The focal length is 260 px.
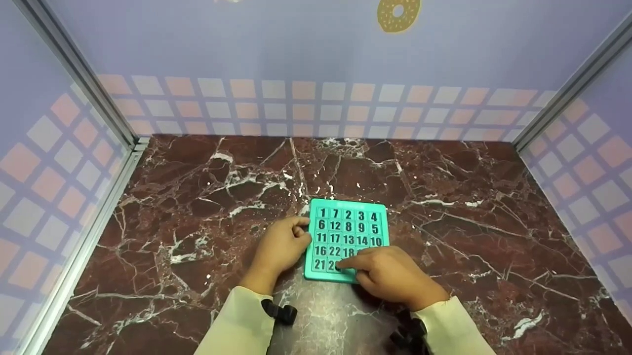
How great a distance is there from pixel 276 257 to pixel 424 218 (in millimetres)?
383

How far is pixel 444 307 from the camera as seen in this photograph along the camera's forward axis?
42.1 cm

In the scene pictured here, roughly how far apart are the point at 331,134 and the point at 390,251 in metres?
0.426

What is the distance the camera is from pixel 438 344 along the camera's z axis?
0.406 m

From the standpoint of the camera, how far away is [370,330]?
48.9 centimetres

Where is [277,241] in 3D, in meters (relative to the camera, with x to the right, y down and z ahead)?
(-0.080, 0.113, 0.498)

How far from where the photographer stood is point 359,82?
2.175ft

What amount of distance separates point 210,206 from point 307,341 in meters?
0.368

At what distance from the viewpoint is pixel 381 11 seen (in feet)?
1.771

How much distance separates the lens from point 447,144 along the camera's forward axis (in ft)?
2.677

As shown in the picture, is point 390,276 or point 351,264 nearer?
point 390,276

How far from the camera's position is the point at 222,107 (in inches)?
27.79

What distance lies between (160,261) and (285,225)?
0.275 meters

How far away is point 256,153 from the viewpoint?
737 mm

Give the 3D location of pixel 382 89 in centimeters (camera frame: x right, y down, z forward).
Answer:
(16.8, -24.5, 68.2)

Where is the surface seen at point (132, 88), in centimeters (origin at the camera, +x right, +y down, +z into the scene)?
(-46.8, -23.7, 65.0)

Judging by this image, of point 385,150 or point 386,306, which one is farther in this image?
point 385,150

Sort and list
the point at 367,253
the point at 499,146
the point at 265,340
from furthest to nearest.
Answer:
the point at 499,146 > the point at 367,253 > the point at 265,340

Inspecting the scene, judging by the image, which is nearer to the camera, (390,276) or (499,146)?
(390,276)

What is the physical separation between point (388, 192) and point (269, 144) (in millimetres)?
364

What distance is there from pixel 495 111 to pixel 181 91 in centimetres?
86.7

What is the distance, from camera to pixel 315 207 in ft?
2.077

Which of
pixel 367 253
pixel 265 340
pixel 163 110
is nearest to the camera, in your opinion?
pixel 265 340
